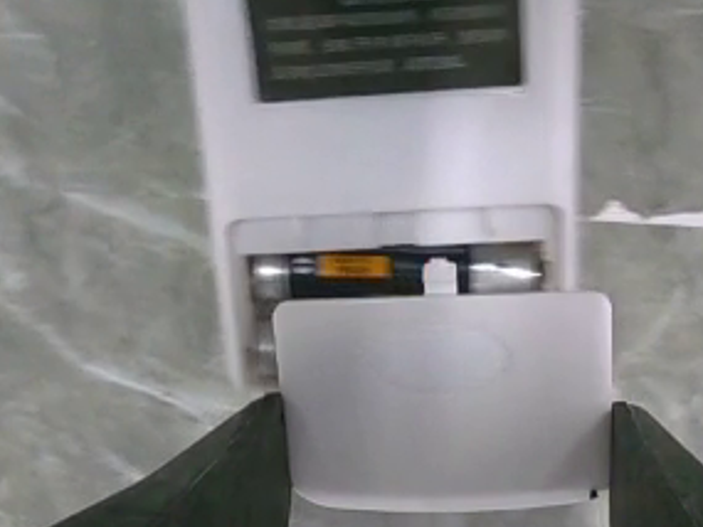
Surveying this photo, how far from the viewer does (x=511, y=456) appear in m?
0.139

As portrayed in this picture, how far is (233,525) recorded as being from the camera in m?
0.116

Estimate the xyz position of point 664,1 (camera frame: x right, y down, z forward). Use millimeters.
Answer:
(48, -40, 146)

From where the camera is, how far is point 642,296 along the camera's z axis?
0.532 ft

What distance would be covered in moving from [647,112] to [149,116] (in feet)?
0.257

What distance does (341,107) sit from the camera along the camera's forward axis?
0.444 feet

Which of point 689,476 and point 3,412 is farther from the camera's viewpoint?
point 3,412

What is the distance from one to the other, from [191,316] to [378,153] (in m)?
0.050

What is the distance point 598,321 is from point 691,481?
0.111 ft

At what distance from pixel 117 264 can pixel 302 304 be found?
41 mm

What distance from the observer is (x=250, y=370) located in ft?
0.492

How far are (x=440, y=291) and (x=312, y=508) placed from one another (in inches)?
2.42

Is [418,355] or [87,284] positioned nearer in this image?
[418,355]

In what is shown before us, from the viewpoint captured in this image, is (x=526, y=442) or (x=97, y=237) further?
(x=97, y=237)

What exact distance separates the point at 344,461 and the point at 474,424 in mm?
20

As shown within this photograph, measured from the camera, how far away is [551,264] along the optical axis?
140mm

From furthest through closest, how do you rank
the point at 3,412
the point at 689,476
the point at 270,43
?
the point at 3,412 → the point at 270,43 → the point at 689,476

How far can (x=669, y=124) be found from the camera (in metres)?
0.152

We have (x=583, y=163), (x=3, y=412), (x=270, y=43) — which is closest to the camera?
(x=270, y=43)

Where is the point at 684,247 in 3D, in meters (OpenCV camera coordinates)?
(0.056, -0.003, 0.159)

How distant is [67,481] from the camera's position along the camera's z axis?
0.593ft

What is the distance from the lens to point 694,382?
0.167 meters

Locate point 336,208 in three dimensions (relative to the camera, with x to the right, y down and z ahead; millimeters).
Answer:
(-2, -8, 140)
